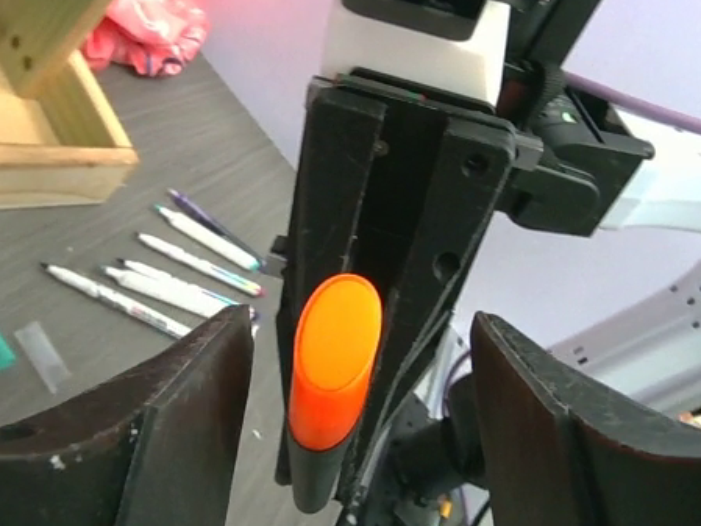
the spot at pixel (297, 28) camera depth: 30.0in
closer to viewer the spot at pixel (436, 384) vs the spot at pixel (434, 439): the spot at pixel (434, 439)
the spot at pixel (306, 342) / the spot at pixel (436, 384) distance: 25.7in
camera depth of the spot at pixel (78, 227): 17.8in
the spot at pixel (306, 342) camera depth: 4.6in
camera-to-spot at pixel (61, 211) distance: 17.7in
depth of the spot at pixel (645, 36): 25.3in
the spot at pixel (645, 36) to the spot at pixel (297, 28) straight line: 16.0in
